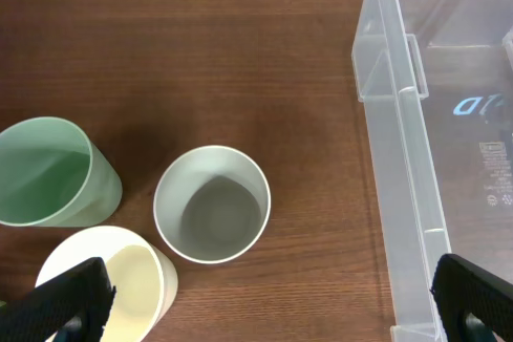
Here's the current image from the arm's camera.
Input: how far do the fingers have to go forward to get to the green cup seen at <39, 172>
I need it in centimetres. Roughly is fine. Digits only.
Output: 17
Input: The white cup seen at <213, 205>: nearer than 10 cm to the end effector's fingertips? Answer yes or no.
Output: no
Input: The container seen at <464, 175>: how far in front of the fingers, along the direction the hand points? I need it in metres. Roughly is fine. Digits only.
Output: 0.21
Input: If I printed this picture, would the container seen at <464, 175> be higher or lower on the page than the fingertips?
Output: higher
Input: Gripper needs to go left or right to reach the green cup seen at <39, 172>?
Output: left
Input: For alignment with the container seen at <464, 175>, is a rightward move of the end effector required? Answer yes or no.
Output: yes
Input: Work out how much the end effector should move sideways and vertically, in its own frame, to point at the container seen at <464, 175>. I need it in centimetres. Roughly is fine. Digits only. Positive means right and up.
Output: 18, -9
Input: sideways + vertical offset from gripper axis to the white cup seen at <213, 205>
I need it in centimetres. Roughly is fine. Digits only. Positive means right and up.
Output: -5, -10
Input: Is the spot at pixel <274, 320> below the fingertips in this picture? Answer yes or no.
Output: yes
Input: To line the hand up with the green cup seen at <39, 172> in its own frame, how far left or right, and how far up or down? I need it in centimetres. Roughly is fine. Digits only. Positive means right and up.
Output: -19, -6
